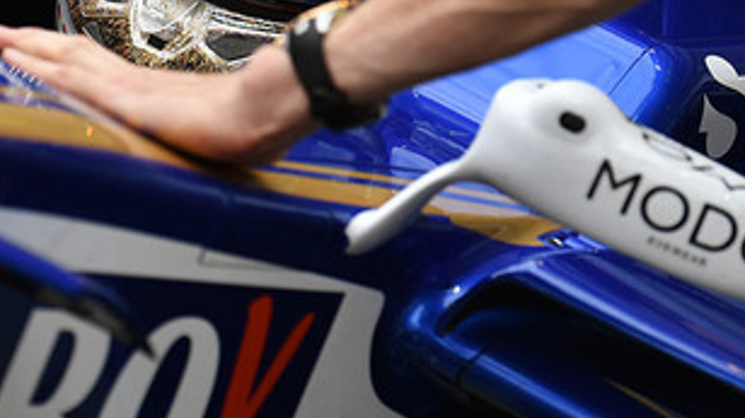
Input: Between the surface at [3, 1] and the black wristwatch at [320, 73], which is at greater depth?
a: the black wristwatch at [320, 73]
b: the surface at [3, 1]
Output: b
Input: what is distance between the surface at [83, 8] and the black wristwatch at [320, 73]
a: 0.46 metres
b: 0.31 metres
c: 0.68 metres
d: 1.02 metres
Output: b
Input: In this picture, how far from the camera is the surface at [114, 242]?
a: 1.71 metres
b: 2.56 metres
Output: a
Input: need distance the surface at [114, 242] to the surface at [238, 192]
a: 0.03 metres
b: 0.09 metres
c: 0.05 metres
d: 0.16 metres
Output: b
Input: Estimate how far from the lens the surface at [83, 8] is.
a: 5.71 metres
b: 2.86 metres
c: 2.02 metres
d: 4.04 metres
Output: c
Input: what depth is the surface at [238, 192] at
a: 2.64 metres
b: 3.96 metres
c: 1.76 metres
Output: c
